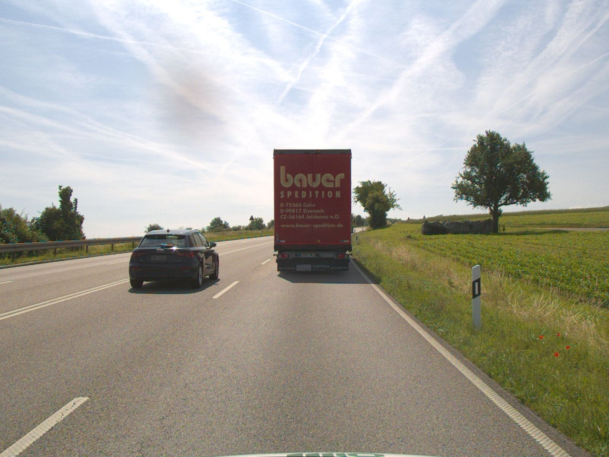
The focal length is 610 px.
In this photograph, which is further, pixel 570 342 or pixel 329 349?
pixel 570 342

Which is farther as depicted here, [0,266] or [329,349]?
[0,266]

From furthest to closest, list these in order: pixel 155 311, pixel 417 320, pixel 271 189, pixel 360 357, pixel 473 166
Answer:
pixel 473 166, pixel 271 189, pixel 155 311, pixel 417 320, pixel 360 357

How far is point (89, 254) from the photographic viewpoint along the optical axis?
3309 cm

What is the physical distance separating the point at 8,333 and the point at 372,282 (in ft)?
34.8

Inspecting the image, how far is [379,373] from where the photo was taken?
652 cm

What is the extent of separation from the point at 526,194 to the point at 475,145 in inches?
348

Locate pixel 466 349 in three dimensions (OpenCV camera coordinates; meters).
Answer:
(2.06, 1.46, 7.79)

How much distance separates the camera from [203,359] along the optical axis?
713 cm

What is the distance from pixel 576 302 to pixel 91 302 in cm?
1276

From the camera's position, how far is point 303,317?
1049 cm

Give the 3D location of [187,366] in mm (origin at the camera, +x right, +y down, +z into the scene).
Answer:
(-1297, 1465, 6823)

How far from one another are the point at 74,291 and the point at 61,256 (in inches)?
675

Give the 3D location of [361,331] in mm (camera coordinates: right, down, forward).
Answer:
(842, 1452, 9146)

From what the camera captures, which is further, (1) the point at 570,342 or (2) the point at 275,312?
(2) the point at 275,312

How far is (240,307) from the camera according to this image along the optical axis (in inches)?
462

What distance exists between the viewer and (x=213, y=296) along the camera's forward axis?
44.3ft

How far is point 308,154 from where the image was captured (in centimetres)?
1970

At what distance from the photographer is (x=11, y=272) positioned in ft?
71.6

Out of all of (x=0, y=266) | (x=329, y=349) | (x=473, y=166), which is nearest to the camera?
(x=329, y=349)

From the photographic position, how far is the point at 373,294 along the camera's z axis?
14298 millimetres

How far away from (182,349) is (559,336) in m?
5.57

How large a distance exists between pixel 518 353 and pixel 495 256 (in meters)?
27.0
